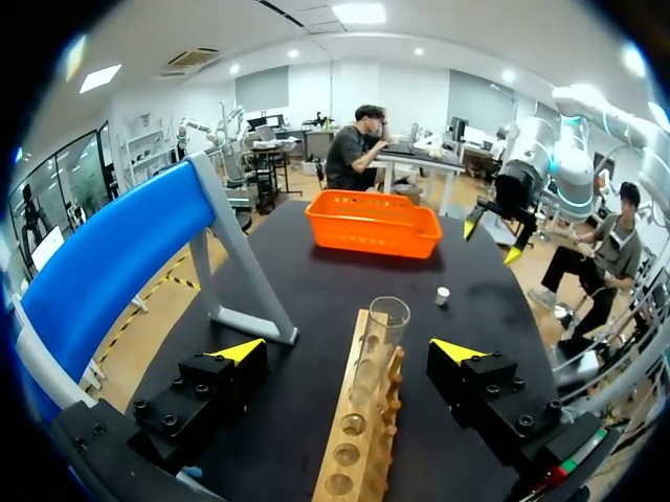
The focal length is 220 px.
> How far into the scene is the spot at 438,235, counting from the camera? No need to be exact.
440 mm
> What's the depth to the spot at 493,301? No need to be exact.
376 mm
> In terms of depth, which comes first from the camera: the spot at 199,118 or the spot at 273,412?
the spot at 273,412
